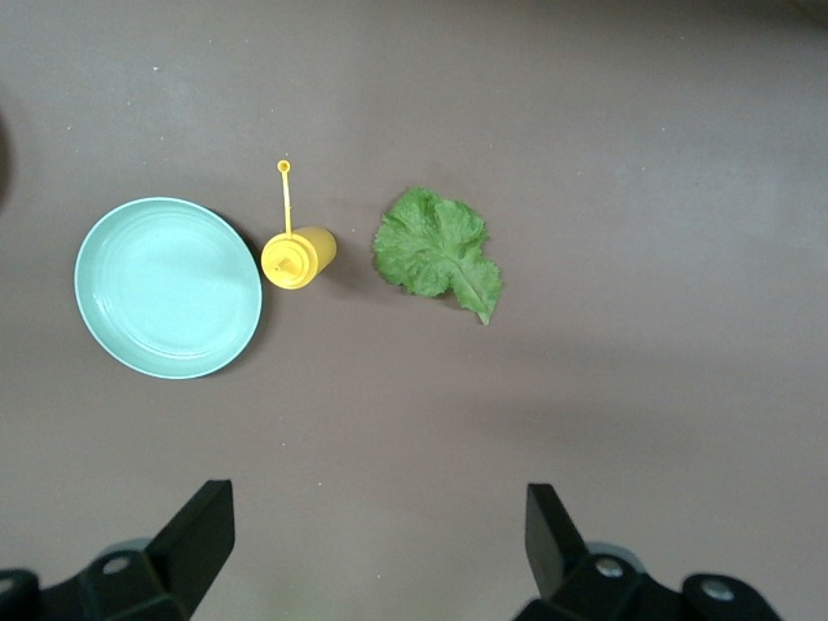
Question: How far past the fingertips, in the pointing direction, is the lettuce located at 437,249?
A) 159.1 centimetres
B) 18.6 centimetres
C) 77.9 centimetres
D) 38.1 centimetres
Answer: D

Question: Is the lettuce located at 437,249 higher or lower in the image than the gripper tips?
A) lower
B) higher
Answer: B

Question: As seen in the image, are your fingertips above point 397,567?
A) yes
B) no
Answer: A

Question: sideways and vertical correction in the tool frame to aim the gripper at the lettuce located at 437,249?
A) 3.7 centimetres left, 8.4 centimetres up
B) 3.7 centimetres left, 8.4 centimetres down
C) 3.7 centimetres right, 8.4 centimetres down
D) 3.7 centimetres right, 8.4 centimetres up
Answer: D

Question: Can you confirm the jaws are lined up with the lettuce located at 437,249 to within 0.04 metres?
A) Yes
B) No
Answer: B

